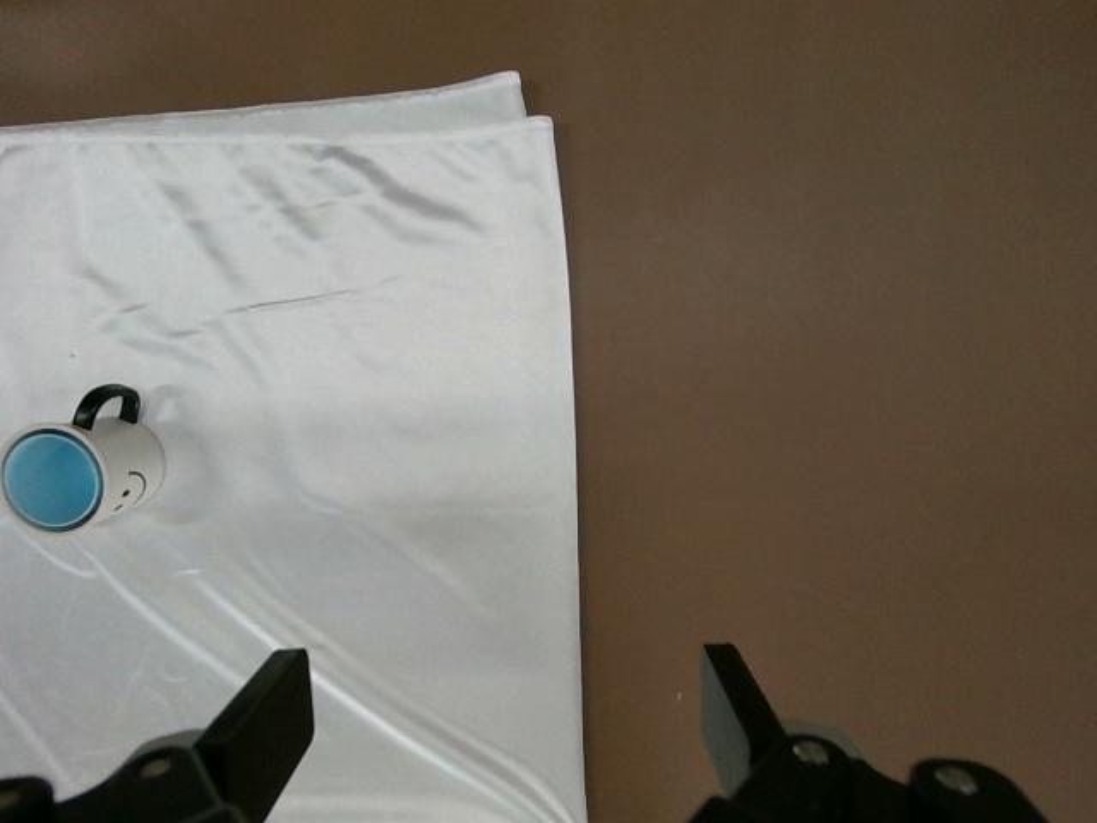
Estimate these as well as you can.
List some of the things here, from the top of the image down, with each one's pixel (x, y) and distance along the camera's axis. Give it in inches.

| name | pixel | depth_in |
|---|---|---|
| white cloth | [341, 330] | 23.4 |
| white mug | [79, 474] | 20.8 |

